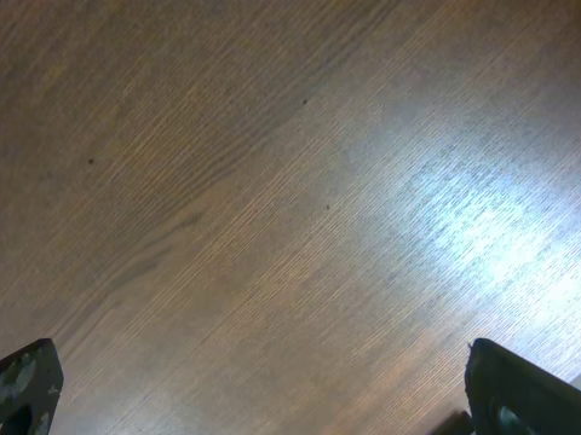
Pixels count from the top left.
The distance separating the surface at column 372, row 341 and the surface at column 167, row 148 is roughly 24 cm.
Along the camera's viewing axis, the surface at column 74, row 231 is 28 cm out.
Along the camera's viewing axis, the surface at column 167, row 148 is 28 cm out.
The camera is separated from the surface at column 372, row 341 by 35 cm.
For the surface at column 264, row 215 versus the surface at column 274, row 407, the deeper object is the surface at column 274, row 407.
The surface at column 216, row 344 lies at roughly 33 cm from the camera.
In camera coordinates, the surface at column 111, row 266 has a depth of 29 cm.
